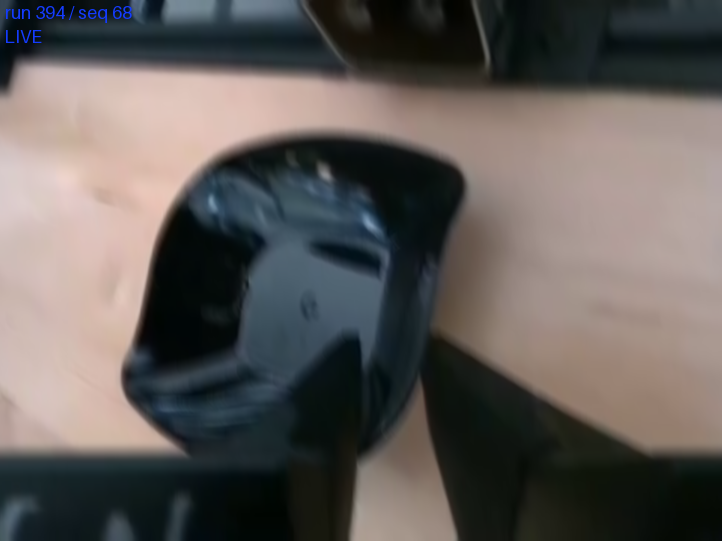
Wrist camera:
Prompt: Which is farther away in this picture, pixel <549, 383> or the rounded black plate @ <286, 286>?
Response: The rounded black plate @ <286, 286>.

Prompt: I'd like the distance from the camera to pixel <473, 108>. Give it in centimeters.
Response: 13.0 centimetres.

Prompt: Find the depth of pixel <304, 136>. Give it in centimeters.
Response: 12.9 centimetres.

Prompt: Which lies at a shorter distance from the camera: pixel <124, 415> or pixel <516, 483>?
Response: Pixel <516, 483>.

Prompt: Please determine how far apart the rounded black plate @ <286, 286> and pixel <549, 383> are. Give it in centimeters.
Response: 7.1 centimetres.

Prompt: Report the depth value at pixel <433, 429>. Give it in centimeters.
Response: 9.3 centimetres.

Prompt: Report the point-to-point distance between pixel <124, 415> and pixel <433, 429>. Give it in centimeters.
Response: 12.6 centimetres.

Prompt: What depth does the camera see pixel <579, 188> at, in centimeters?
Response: 11.5 centimetres.

